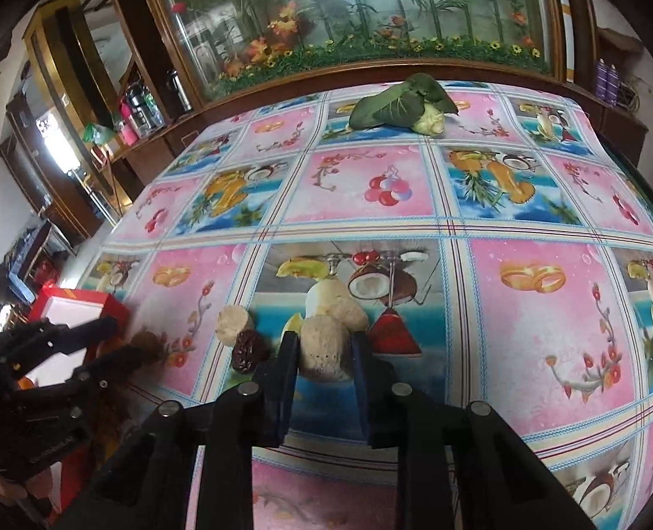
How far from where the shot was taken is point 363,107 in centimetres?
28.7

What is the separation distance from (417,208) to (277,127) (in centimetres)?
29.2

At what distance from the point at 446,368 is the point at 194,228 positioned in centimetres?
25.4

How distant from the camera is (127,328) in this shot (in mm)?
183

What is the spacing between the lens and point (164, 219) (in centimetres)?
28.6

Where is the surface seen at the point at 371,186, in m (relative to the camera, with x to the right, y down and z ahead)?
(0.039, -0.069, 0.220)

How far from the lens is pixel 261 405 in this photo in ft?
0.23

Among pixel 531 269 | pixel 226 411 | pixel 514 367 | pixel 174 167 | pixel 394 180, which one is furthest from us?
pixel 174 167

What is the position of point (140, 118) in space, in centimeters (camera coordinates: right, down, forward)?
(-117.0, -94.2, 115.9)

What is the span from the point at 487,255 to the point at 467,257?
15 millimetres

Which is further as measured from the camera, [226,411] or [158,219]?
[158,219]

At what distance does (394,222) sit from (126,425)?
0.826 ft

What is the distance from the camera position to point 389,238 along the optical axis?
17.6 cm

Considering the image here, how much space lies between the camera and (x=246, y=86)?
1.01 metres

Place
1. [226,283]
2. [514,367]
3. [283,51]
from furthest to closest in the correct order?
[283,51] > [226,283] > [514,367]

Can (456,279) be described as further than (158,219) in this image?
No

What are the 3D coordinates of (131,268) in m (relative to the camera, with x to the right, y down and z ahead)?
(-0.221, 0.002, 0.239)

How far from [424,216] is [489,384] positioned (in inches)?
4.86

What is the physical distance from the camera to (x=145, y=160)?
118.6 centimetres

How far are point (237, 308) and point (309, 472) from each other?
0.10m

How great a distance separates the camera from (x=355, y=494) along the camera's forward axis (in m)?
0.08

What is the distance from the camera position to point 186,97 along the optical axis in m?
1.09

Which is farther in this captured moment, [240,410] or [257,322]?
[257,322]
